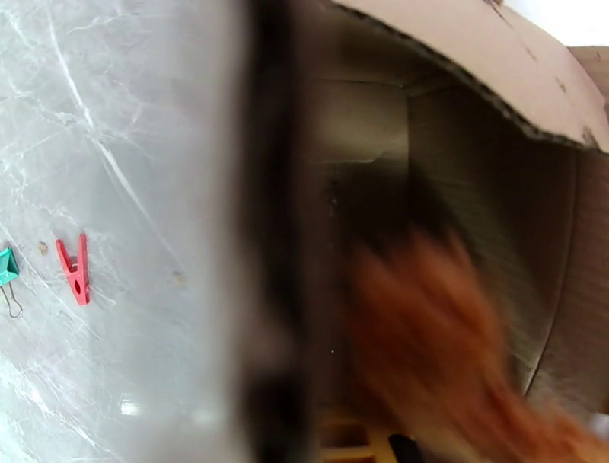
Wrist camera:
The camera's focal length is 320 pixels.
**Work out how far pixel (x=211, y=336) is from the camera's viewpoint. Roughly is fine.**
25 centimeters

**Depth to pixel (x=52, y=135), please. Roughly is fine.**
20 centimeters

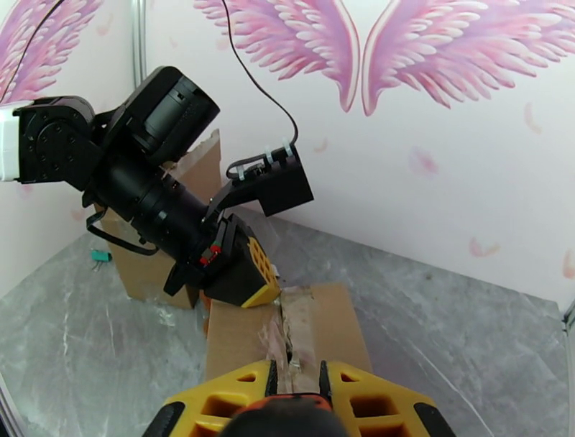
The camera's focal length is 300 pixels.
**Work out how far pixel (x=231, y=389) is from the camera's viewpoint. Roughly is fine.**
7 centimeters

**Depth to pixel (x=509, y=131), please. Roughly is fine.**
39 centimeters

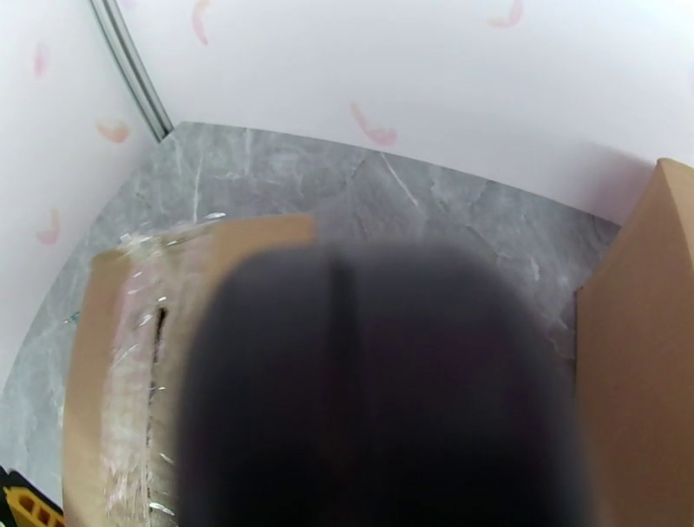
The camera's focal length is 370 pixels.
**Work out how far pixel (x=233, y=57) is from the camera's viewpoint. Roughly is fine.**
37 centimeters

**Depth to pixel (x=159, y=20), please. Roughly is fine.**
35 centimeters

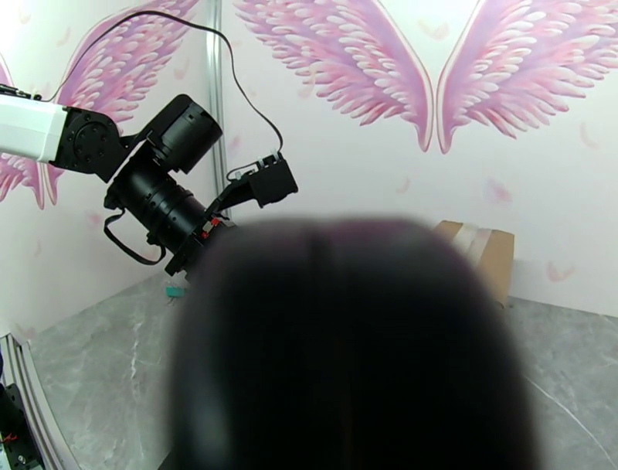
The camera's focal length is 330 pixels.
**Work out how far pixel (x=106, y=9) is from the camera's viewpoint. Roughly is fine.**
49 centimeters

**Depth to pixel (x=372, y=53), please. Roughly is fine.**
59 centimeters

